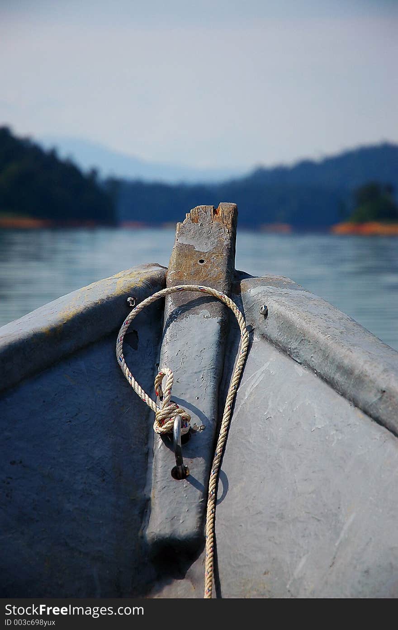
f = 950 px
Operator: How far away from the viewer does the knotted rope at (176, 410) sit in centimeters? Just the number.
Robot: 124
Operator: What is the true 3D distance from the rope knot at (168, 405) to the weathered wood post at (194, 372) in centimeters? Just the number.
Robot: 9
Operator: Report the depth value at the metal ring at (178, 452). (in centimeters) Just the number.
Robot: 121
